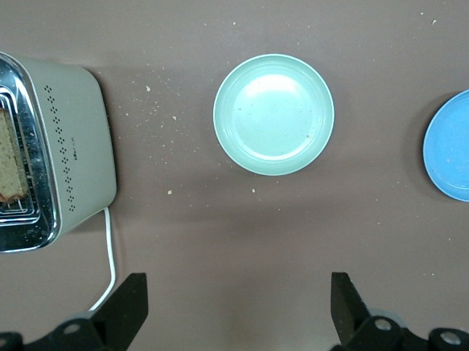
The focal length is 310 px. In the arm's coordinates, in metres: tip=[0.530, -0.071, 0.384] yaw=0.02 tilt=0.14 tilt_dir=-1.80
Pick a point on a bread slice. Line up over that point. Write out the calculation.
Bread slice: pixel (13, 180)
Spot straight below the gripper: (261, 148)
Gap right in the picture ≈ -0.283 m
Gap up in the picture ≈ 0.003 m
Picture right, in the arm's axes = (cos(yaw), sin(yaw)) = (cos(0.02), sin(0.02)) = (1.000, 0.020)
Picture up, in the arm's axes = (-sin(yaw), cos(yaw)) = (-0.020, 1.000)
Move = gap right × picture right + gap up × picture up = -0.283 × (1.000, 0.020) + 0.003 × (-0.020, 1.000) = (-0.283, -0.003) m
New position = tip + move = (0.530, -0.071) + (-0.283, -0.003) = (0.247, -0.074) m
Distance to move = √((-0.283)² + (-0.003)²) = 0.283 m
Lined up before moving (within 0.02 m)? 0.283 ≥ 0.02, so no
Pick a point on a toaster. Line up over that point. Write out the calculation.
Toaster: pixel (52, 101)
Spot straight below the gripper: (261, 148)
Gap right in the picture ≈ -0.257 m
Gap up in the picture ≈ 0.090 m
Picture right, in the arm's axes = (cos(yaw), sin(yaw)) = (cos(0.02), sin(0.02)) = (1.000, 0.020)
Picture up, in the arm's axes = (-sin(yaw), cos(yaw)) = (-0.020, 1.000)
Move = gap right × picture right + gap up × picture up = -0.257 × (1.000, 0.020) + 0.090 × (-0.020, 1.000) = (-0.259, 0.085) m
New position = tip + move = (0.530, -0.071) + (-0.259, 0.085) = (0.271, 0.014) m
Distance to move = √((-0.259)² + 0.085²) = 0.273 m
Lined up before moving (within 0.02 m)? 0.273 ≥ 0.02, so no
